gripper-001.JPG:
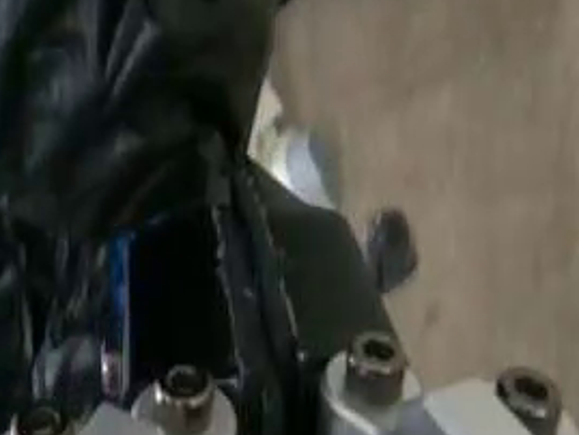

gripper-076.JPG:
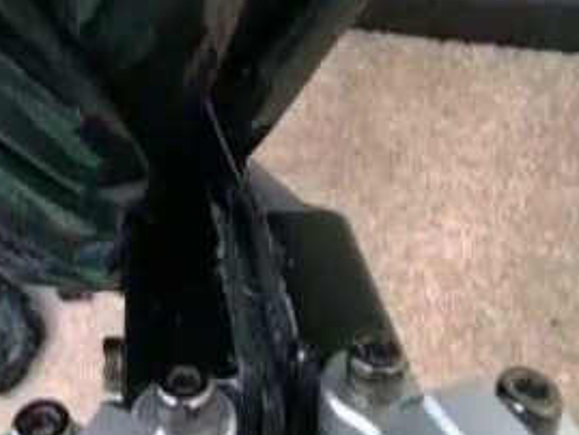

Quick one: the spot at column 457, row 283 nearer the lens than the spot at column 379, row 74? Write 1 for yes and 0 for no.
1
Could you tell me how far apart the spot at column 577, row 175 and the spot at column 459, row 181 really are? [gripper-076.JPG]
8.4 cm
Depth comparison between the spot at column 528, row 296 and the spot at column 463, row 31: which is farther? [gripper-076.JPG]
the spot at column 463, row 31
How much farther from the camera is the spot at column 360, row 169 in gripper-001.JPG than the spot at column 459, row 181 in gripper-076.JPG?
11.7 cm
